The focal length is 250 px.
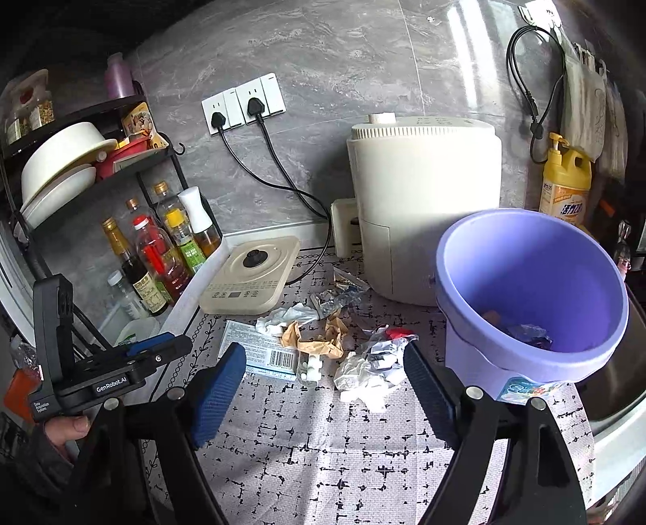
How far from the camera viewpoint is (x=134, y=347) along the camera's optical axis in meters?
0.198

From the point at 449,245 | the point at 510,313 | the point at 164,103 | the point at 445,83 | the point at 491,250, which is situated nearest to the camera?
the point at 449,245

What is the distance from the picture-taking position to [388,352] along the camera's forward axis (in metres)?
0.257

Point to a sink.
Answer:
[613, 396]

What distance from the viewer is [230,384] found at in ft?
0.314

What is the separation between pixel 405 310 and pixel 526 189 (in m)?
0.416

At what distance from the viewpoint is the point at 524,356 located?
0.100m

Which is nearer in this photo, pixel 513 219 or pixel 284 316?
pixel 513 219

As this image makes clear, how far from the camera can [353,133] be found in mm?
256

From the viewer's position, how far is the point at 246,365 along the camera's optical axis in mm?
281

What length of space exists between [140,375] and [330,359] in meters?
0.237

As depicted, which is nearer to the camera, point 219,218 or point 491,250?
point 491,250

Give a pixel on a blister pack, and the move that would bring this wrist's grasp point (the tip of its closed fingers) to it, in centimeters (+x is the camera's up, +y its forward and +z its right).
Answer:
(308, 368), offset (-7.6, 16.2, -1.9)

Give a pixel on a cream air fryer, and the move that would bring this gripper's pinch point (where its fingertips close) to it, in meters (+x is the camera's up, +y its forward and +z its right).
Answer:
(420, 201), offset (0.120, 0.122, 0.107)

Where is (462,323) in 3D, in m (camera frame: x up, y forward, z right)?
(-0.029, 0.138, 0.089)

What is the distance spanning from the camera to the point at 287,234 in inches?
22.17

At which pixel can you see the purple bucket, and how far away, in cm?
(464, 351), 17.1 cm

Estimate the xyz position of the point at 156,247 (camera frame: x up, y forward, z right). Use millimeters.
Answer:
(59, 420, -337)

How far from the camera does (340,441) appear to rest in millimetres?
230

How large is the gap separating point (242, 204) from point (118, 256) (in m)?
0.314

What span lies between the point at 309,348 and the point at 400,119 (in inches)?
13.84
